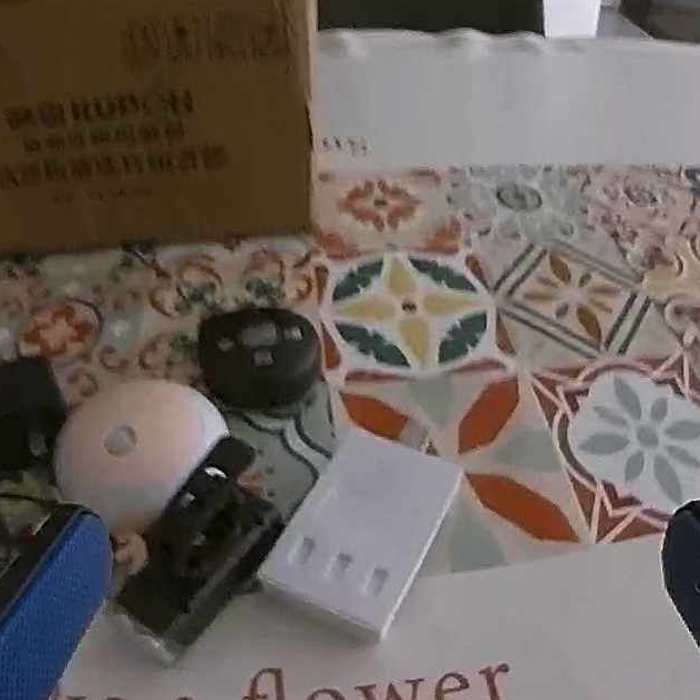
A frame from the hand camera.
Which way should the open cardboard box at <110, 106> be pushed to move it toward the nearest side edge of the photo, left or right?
Left.
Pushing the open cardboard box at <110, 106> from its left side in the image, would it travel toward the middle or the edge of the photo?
The middle.
